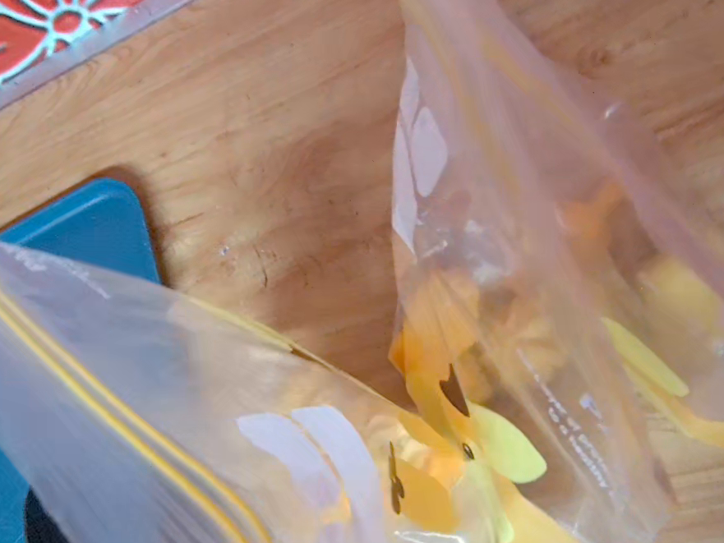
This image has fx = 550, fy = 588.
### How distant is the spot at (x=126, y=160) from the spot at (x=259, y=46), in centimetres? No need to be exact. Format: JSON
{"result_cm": 12}

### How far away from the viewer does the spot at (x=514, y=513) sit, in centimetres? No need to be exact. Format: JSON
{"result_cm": 21}

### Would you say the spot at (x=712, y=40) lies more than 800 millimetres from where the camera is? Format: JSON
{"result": false}

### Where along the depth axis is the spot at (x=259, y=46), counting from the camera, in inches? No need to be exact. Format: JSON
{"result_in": 15}

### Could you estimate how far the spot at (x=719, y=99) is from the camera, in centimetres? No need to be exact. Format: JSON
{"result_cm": 31}

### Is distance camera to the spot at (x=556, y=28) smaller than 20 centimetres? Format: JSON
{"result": false}

